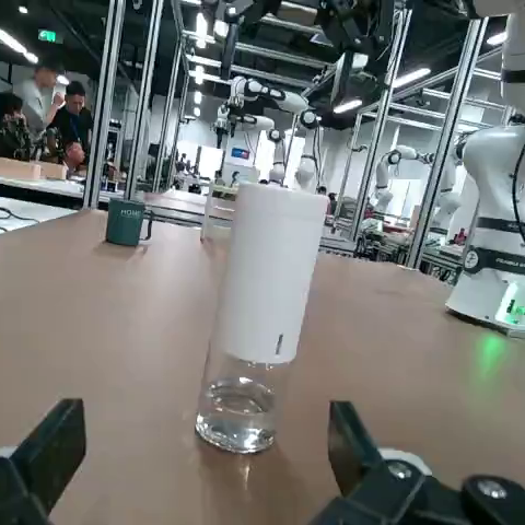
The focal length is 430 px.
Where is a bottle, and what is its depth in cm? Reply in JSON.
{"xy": [278, 221], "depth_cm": 25.1}
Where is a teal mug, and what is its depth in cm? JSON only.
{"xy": [127, 213], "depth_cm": 93.4}
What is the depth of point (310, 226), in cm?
25.8
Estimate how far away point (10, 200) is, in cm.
135.1
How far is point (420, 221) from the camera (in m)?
1.614
